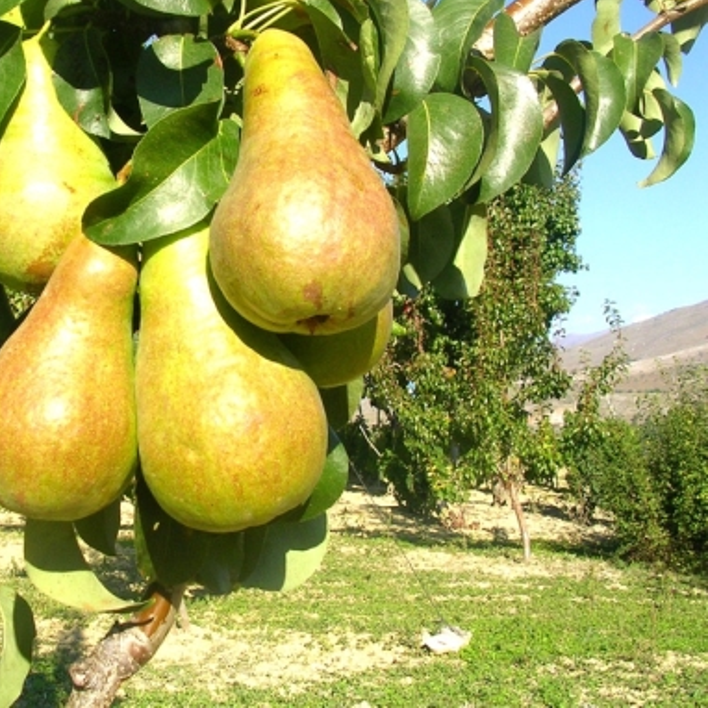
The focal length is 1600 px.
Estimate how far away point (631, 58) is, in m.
0.85
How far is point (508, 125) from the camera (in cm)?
71.2
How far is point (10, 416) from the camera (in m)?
0.63
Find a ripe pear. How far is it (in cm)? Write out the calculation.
Location: (219, 401)
Opposite edges: (164, 241), (260, 523)
Size in the image = √((260 − 164)² + (523 − 241)²) = 298 px
Real size ≈ 11.6 cm
Depth = focal length × real size ÷ size in the image = 1600 × 11.6 ÷ 298 = 62.3 cm
